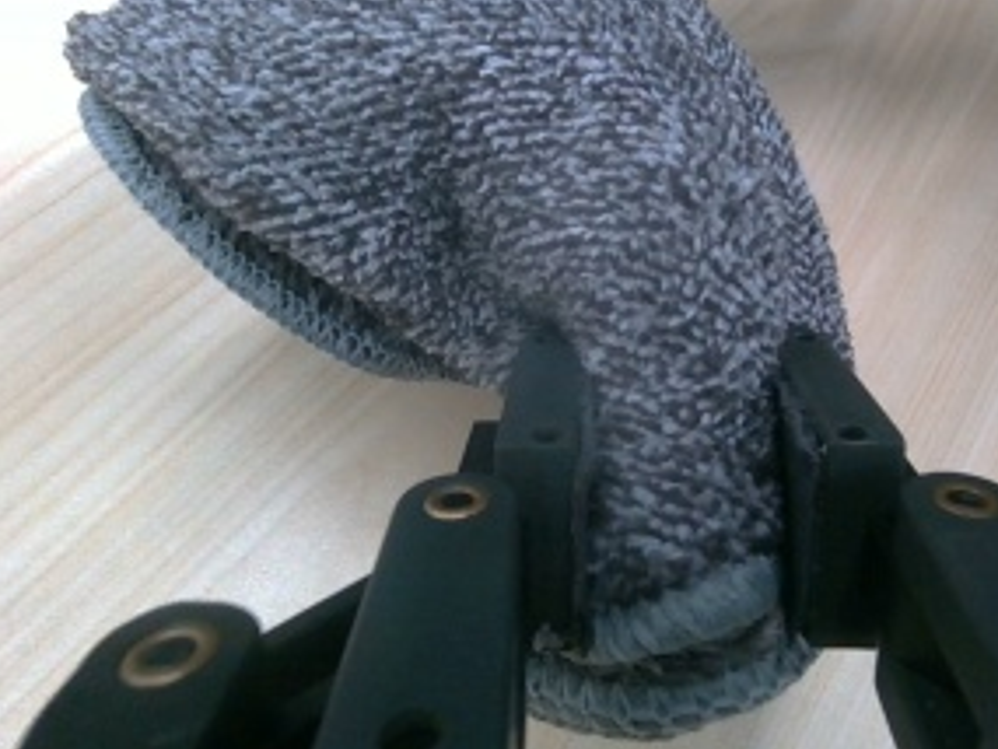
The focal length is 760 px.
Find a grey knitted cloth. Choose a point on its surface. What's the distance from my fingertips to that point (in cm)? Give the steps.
Where the fingertips would meet: pixel (660, 383), depth ≈ 11.4 cm
Grey knitted cloth: pixel (428, 106), depth ≈ 9.5 cm
Forward = object depth − fingertip depth = 9.5 − 11.4 = -1.9 cm
Right of the fingertips ≈ -3.0 cm
Down from the fingertips ≈ -3.6 cm
Total distance = √(forward² + right² + down²) = √((-1.9)² + (-3.0)² + (-3.6)²) = 5.1 cm
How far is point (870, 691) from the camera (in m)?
0.16
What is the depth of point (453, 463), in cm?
17.0
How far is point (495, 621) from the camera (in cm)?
5.6
